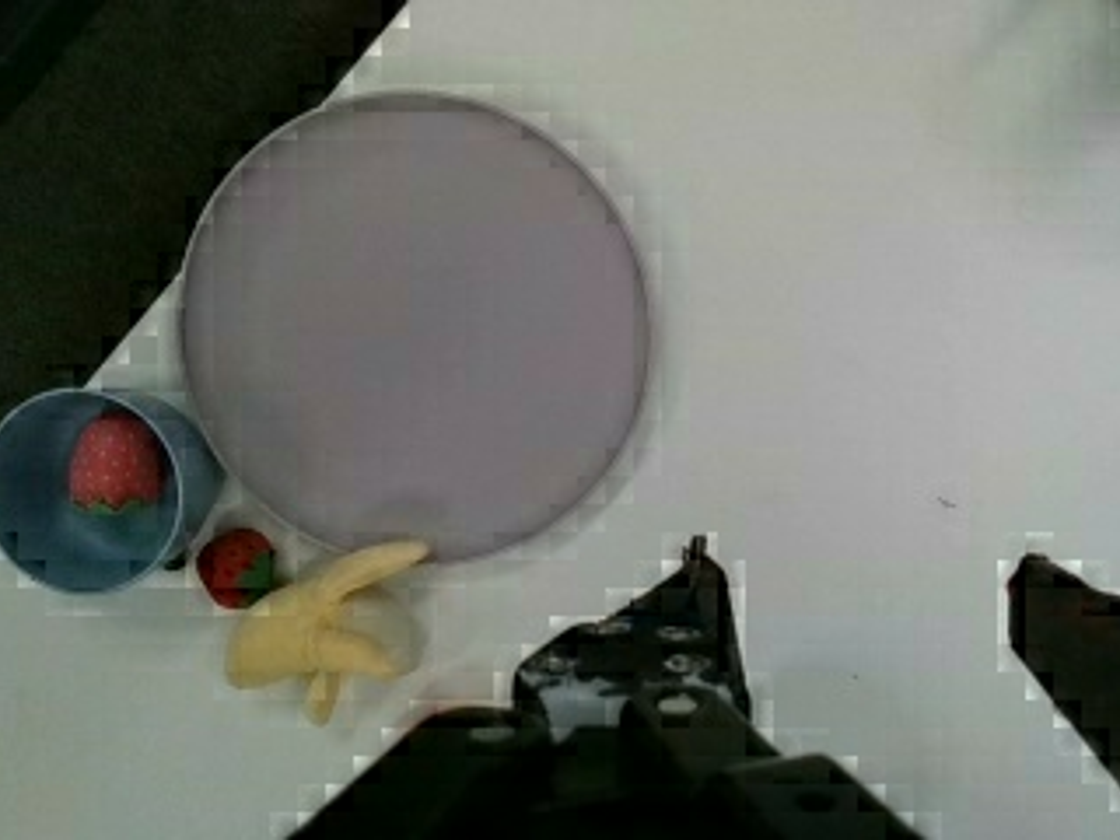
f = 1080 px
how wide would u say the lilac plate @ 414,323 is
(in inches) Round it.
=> 9 inches
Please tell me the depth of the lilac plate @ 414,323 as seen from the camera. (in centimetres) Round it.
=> 54 centimetres
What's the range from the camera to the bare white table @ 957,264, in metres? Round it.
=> 0.56 metres
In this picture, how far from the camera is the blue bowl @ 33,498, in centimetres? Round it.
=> 52 centimetres
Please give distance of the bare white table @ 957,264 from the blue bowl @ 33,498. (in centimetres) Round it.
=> 47 centimetres
